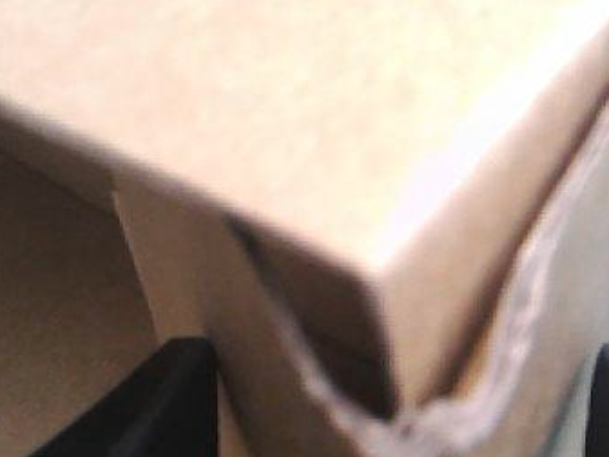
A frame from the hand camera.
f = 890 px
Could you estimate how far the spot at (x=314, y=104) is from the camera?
Maybe 0.084 meters.
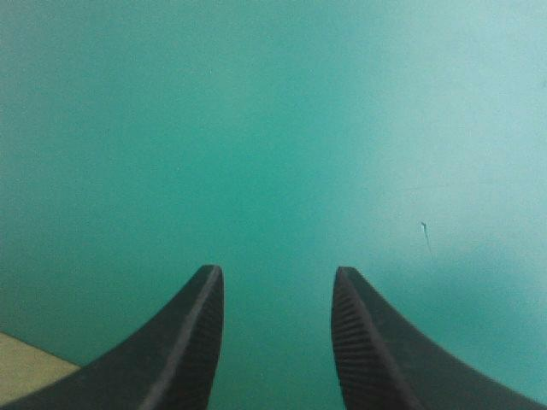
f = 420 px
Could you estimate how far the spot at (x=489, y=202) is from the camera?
Maybe 0.205 meters.
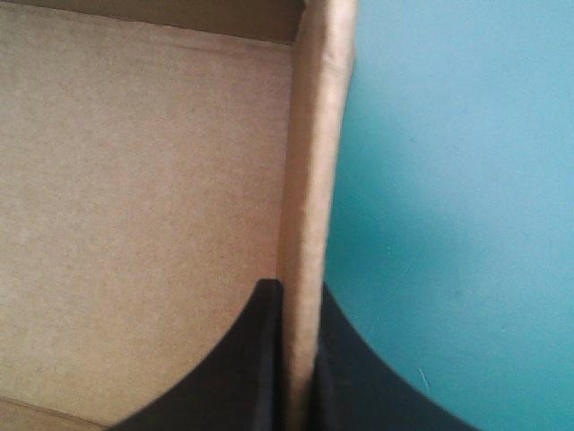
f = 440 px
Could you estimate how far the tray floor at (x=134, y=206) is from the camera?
Maybe 0.180 meters.
